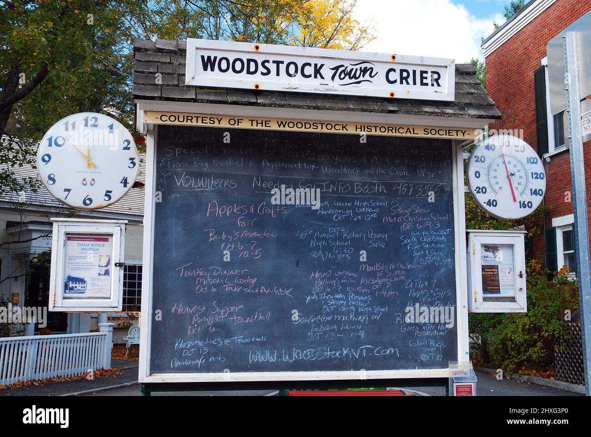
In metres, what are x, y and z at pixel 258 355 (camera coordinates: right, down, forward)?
(-0.38, 1.39, 5.55)

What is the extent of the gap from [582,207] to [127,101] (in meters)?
13.8

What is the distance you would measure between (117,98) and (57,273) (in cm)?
1178

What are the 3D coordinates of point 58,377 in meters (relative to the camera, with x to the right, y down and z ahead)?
(-5.37, 3.60, 12.35)

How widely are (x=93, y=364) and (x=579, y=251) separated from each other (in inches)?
472

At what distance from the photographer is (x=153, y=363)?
212 inches

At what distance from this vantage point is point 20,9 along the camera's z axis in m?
10.9

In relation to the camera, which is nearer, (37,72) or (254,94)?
(254,94)

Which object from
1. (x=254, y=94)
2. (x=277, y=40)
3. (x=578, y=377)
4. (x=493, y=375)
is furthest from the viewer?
(x=277, y=40)

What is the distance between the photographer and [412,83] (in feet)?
18.7

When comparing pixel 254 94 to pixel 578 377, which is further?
pixel 578 377

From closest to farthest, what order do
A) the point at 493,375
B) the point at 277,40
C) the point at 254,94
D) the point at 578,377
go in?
the point at 254,94 → the point at 578,377 → the point at 493,375 → the point at 277,40

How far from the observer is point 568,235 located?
1278 cm

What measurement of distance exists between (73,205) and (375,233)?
10.2 ft

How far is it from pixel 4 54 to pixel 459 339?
31.5 feet

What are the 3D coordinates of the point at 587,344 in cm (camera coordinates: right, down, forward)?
(241, 104, 450)

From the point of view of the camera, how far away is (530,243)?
14.1 metres

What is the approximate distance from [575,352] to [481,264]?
20.6ft

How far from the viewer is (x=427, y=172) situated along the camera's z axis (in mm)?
6102

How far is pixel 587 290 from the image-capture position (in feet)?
15.1

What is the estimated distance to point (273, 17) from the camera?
58.8 ft

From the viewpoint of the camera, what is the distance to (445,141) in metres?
6.19

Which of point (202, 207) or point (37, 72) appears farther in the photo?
point (37, 72)
